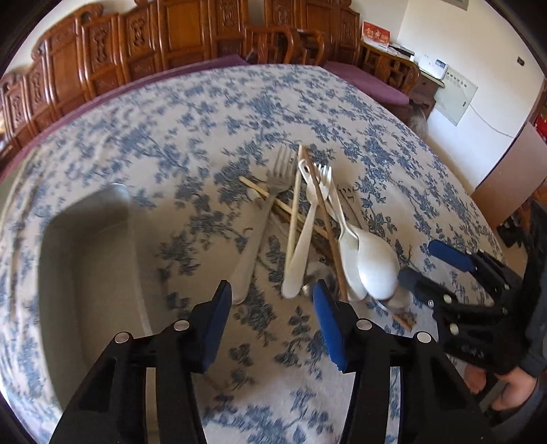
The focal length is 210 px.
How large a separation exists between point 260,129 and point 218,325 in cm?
27.5

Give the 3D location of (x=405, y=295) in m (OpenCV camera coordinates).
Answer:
(0.132, 0.063, 0.173)

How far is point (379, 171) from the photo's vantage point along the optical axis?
10.35 inches

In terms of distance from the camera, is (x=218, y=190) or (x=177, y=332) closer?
(x=177, y=332)

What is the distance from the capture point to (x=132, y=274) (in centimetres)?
15.9

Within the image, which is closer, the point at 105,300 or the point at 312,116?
the point at 105,300

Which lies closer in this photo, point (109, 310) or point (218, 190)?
point (109, 310)

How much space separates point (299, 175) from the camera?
0.239 m

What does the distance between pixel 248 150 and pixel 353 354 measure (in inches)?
9.87

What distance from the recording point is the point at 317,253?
0.192 meters

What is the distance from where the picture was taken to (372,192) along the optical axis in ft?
0.790

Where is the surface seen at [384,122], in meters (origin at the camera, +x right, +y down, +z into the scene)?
(0.240, -0.237, 0.360)

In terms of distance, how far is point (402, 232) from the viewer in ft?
0.704

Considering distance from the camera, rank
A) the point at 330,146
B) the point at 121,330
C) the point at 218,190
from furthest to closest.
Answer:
1. the point at 330,146
2. the point at 218,190
3. the point at 121,330

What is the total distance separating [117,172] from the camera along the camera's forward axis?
22.2 centimetres

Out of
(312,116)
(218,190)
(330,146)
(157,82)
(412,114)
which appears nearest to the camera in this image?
(218,190)

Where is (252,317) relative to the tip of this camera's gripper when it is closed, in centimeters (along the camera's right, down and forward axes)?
(-1.6, 3.3, 2.7)

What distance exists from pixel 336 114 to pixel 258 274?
33.0 centimetres

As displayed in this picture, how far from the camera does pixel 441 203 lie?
9.95 inches

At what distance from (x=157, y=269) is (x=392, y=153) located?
37.4 centimetres

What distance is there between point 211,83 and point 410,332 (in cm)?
56.2

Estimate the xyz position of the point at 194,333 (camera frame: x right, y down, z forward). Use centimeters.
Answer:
(-3.2, 4.1, 7.4)

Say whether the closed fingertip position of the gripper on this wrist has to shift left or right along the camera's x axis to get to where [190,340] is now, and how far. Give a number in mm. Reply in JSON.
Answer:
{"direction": "left", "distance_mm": 33}

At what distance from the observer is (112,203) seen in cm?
15.5

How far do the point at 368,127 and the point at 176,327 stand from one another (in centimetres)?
41.3

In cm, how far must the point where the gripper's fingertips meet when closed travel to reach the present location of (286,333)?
5.2

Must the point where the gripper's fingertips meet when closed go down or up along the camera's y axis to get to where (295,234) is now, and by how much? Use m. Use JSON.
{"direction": "up", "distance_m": 0.033}
